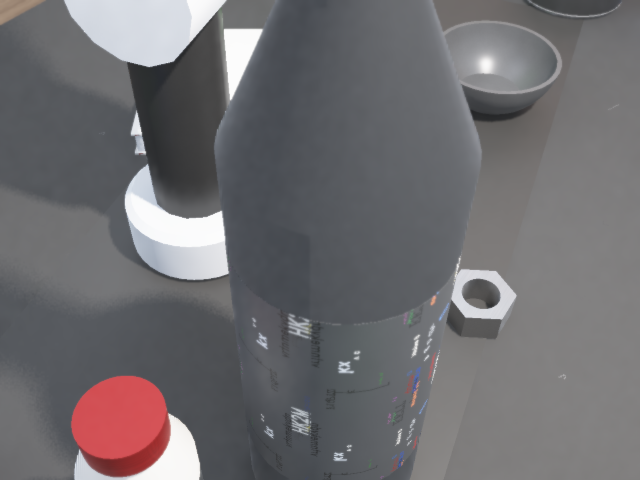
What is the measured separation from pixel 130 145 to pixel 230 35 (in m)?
0.121

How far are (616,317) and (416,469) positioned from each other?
0.476 feet

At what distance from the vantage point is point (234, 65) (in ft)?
1.746

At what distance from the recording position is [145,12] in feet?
0.993

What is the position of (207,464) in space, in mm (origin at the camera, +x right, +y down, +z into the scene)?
(-52, 103, 348)

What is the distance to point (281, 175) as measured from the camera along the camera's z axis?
18.9 centimetres

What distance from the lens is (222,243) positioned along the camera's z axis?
401mm

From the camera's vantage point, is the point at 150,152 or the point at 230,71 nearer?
the point at 150,152

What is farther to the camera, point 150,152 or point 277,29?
point 150,152

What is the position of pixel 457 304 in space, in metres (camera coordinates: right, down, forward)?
(0.071, 0.033, 0.391)

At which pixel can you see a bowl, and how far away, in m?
(502, 65), 0.549 m

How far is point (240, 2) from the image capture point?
62.2 cm

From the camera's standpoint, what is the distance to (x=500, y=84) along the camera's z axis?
542mm

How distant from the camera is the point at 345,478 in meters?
0.291

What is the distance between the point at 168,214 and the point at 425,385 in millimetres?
192

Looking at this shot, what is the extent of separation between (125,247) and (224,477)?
15.5 cm

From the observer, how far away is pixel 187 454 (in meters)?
0.265

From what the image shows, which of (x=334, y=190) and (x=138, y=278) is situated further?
(x=138, y=278)
